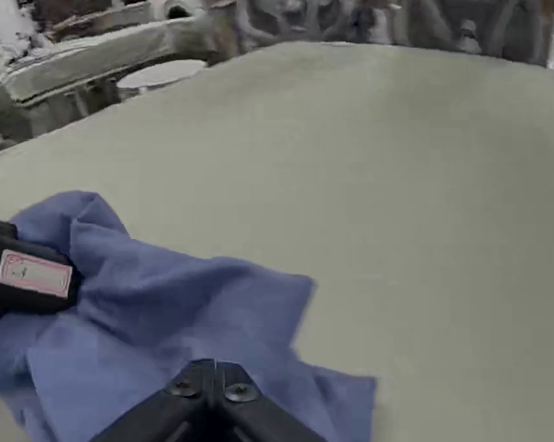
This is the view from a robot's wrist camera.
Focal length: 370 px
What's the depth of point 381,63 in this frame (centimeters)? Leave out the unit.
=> 73.3
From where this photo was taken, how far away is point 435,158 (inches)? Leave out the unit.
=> 14.8
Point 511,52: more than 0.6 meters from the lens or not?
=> Yes
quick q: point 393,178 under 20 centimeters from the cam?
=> No
